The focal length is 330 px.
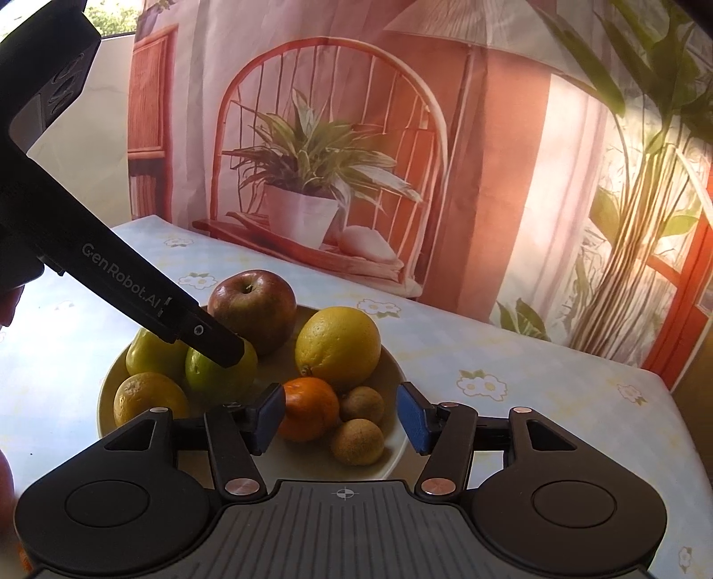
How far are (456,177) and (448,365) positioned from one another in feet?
0.838

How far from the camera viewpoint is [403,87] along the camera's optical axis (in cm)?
35.5

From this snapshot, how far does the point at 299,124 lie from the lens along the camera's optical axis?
1.434 ft

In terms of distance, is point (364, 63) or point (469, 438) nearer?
point (469, 438)

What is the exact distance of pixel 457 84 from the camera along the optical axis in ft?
1.073

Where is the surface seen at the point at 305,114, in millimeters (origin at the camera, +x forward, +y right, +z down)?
(427, -53, -288)

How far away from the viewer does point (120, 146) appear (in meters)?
0.727

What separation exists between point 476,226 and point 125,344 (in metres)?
0.426

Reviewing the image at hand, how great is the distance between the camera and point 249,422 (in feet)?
0.310

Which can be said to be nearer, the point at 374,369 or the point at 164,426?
the point at 164,426

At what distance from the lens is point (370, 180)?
43.3 cm

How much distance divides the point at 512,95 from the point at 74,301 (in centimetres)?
56.1

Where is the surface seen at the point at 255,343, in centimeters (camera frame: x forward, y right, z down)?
(21.8, -5.8, 2.2)

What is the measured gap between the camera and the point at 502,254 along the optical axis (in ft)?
1.356

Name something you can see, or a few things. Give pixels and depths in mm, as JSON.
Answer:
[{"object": "small orange mandarin", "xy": [310, 414], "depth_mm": 162}]

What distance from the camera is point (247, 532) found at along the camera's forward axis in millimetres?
43

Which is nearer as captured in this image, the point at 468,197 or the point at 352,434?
the point at 352,434

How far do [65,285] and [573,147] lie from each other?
0.647 metres
